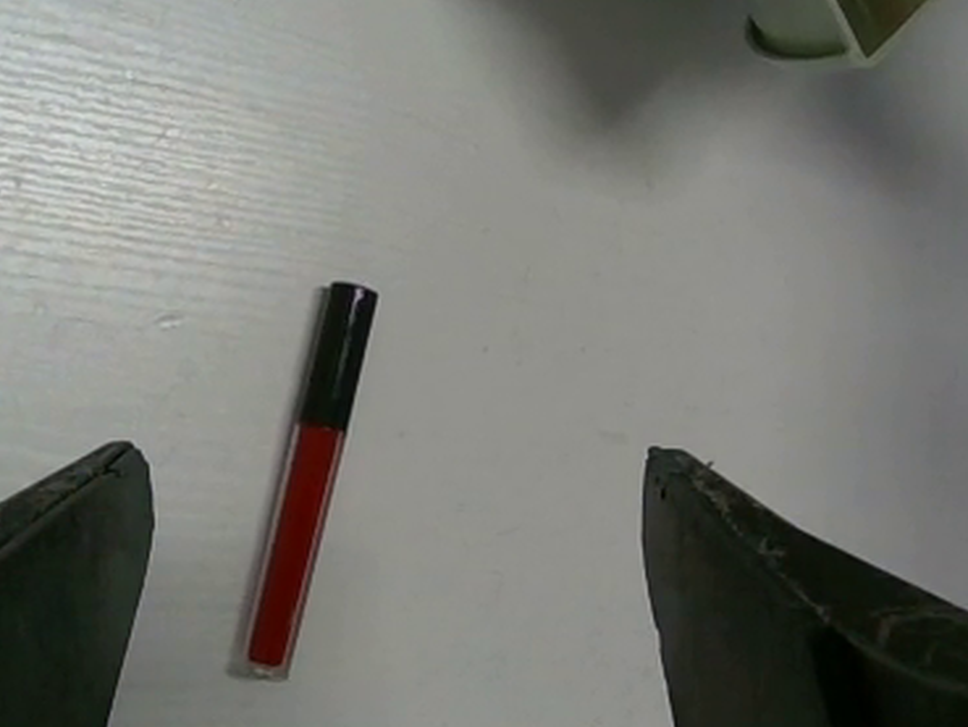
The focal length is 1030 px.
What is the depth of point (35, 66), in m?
0.241
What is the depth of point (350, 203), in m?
0.282
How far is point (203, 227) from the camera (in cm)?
26.2
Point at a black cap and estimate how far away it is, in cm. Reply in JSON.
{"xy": [347, 318], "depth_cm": 27.1}
